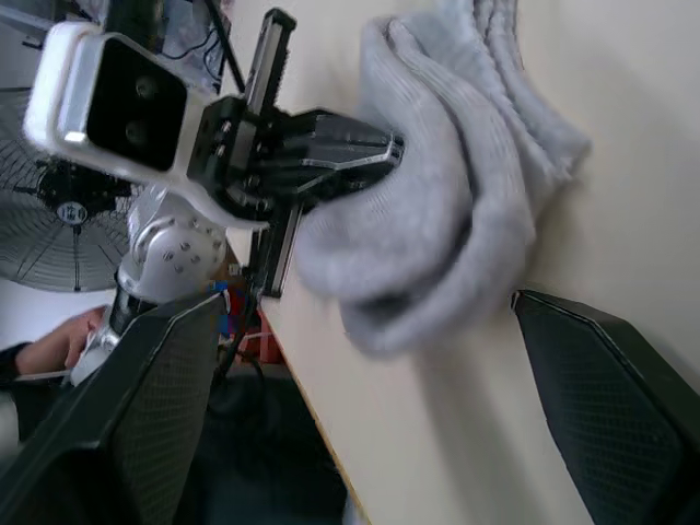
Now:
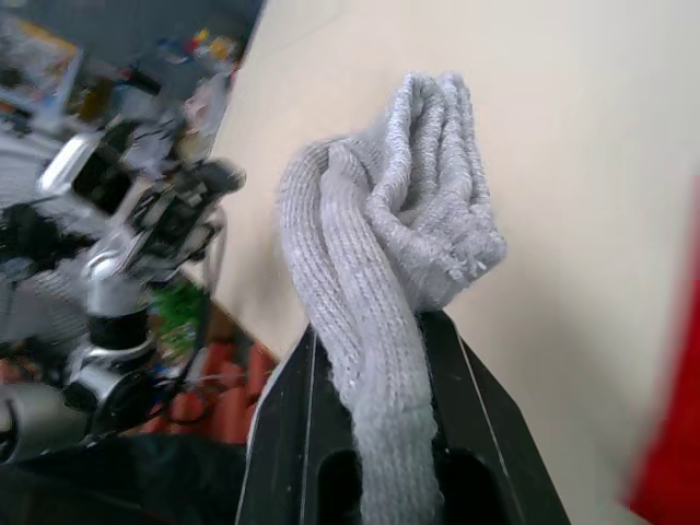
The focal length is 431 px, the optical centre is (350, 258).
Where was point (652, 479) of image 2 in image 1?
out of view
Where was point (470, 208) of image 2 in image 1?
moved
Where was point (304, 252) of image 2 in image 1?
moved
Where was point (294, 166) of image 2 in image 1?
moved
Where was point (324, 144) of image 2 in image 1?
moved
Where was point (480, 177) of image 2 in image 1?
moved
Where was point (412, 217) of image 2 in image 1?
moved
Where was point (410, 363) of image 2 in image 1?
moved
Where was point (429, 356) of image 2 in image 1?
on the gripper
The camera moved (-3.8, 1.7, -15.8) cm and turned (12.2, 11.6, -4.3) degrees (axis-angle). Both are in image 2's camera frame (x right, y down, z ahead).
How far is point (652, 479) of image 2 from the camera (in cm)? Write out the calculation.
Match in image 1: out of view, so can't triangulate
Depth by eye ~ 15.7 cm
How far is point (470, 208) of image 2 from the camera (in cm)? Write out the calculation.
Match in image 1: it moved, so can't triangulate
Depth by eye ~ 8.0 cm
